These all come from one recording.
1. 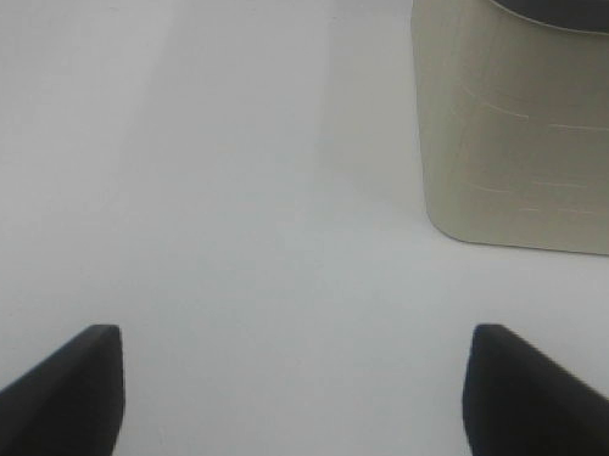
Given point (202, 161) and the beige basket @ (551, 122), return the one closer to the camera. the beige basket @ (551, 122)
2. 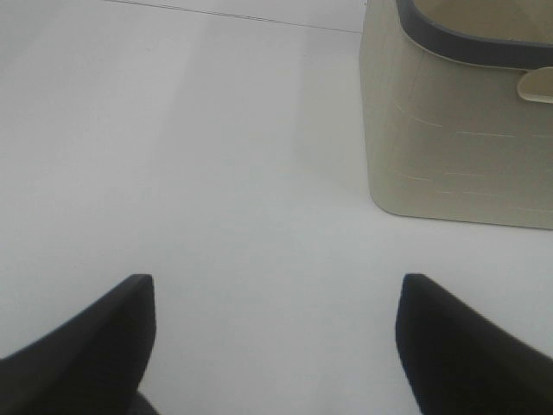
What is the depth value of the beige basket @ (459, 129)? 33.8 centimetres
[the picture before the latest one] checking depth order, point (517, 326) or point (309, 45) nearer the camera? point (517, 326)
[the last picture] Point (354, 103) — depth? 56.7 centimetres
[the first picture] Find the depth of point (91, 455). 10.3 centimetres
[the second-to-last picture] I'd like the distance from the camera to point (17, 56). 55.0 centimetres
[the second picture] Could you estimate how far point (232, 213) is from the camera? 43.5 centimetres
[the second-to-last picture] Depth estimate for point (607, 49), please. 29.6 centimetres
